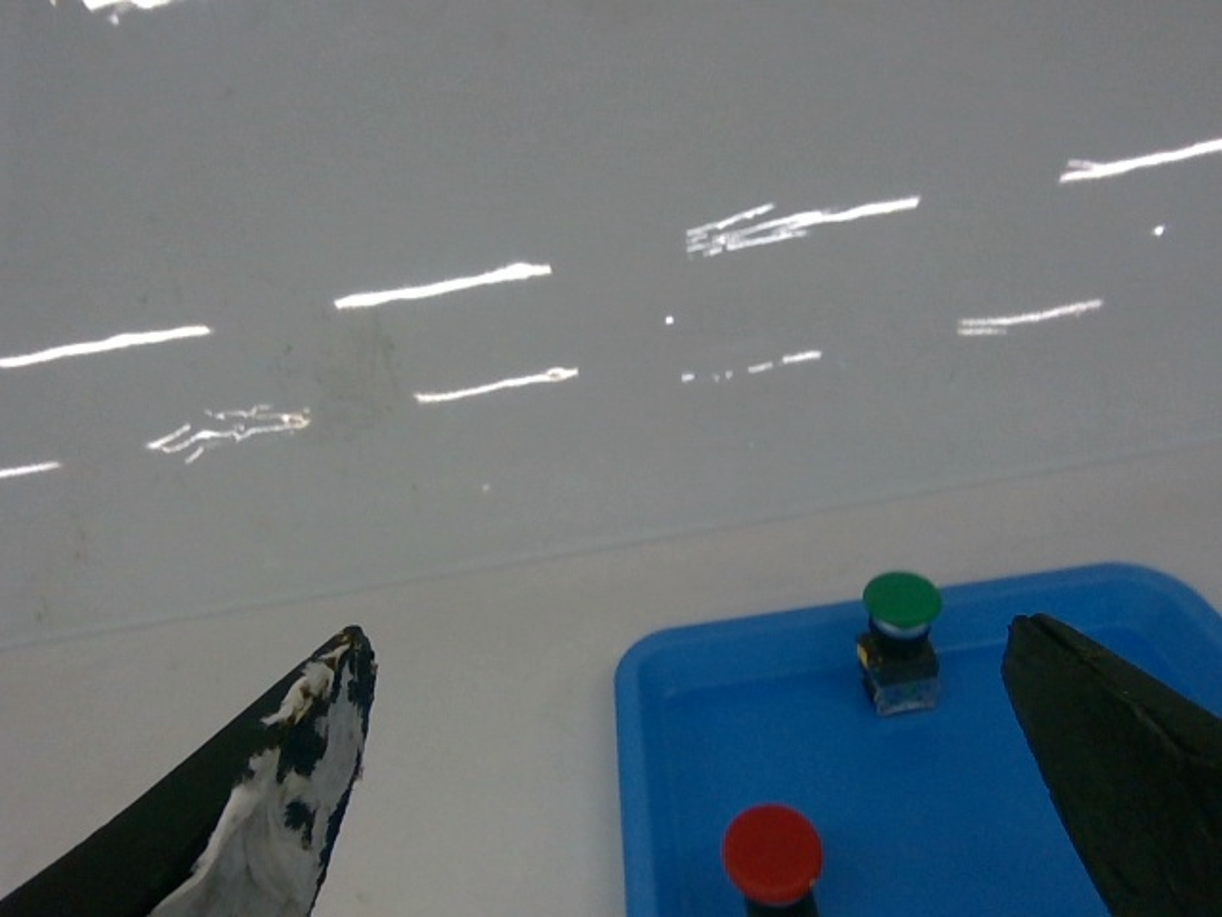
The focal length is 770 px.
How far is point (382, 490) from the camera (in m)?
0.597
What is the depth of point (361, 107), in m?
0.527
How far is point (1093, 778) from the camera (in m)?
0.084
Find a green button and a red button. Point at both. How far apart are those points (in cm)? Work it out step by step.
Green button: pixel (900, 600), depth ~ 38.9 cm
Red button: pixel (774, 851), depth ~ 29.4 cm
Offset across the image ~ 11.5 cm
Depth offset = 38.9 - 29.4 = 9.5 cm
Total distance = sqrt(offset across the image**2 + depth offset**2) = sqrt(11.5**2 + 9.5**2) = 14.9 cm
